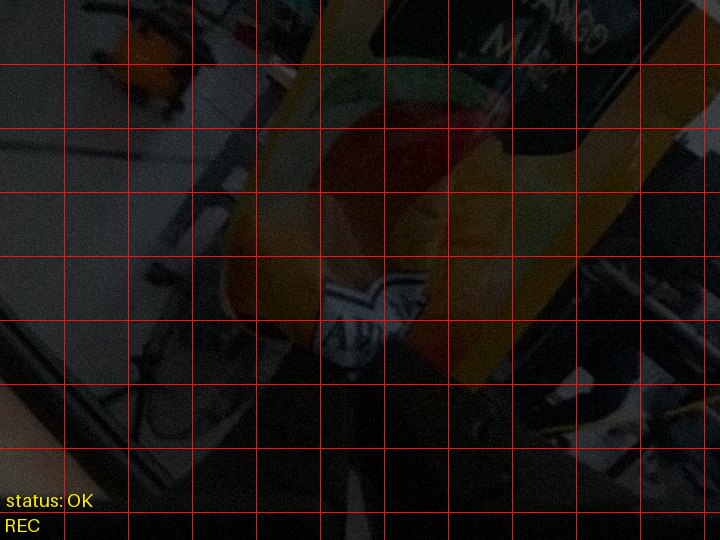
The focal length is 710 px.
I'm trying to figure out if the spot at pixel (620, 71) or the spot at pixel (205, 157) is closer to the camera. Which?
Should be the spot at pixel (620, 71).
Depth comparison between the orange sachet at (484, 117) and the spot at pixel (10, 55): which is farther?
It's the spot at pixel (10, 55).
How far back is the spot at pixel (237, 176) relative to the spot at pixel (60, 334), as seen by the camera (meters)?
That's about 0.99m.
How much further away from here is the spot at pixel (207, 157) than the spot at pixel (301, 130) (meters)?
3.81m more distance.
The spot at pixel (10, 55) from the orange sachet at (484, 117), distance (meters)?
About 3.53m.
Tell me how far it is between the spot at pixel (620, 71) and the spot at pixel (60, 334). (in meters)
About 1.90m.
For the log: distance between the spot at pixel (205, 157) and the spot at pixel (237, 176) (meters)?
Best guess: 1.17m.
